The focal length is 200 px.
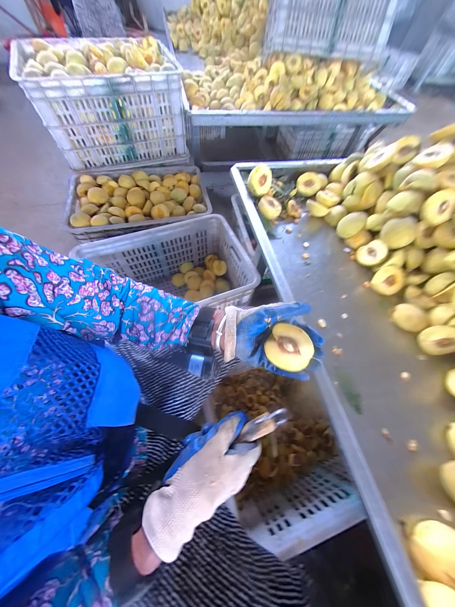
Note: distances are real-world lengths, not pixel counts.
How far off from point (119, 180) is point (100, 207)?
0.173 metres

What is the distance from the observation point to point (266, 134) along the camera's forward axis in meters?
1.584

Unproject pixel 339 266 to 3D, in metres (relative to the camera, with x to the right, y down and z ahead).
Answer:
(0.289, -0.096, 0.503)

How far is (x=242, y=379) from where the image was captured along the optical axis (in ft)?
2.174

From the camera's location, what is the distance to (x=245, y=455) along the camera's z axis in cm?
22.8

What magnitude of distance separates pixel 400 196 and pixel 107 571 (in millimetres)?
777

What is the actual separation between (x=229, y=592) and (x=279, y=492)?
314 mm

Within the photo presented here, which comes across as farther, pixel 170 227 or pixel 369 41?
pixel 369 41

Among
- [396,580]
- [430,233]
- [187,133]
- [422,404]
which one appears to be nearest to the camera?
[396,580]

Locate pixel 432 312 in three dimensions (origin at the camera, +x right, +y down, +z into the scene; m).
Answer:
(0.435, 0.019, 0.415)

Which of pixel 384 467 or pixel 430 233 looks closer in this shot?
pixel 384 467

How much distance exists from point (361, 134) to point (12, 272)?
1834 millimetres

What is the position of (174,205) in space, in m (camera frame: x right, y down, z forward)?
(-0.212, -0.391, 0.778)

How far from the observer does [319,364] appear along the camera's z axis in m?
0.277

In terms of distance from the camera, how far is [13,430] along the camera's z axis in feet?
0.522

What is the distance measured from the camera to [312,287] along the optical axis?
460 millimetres

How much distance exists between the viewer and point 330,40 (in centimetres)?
91.6

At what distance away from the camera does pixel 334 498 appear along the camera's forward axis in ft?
1.347

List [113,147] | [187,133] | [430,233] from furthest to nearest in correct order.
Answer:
[187,133]
[113,147]
[430,233]

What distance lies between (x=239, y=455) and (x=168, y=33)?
2.469 m

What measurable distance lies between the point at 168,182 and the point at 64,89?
0.392 metres

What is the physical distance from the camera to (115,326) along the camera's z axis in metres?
0.274

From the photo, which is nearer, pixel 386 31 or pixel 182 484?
pixel 182 484
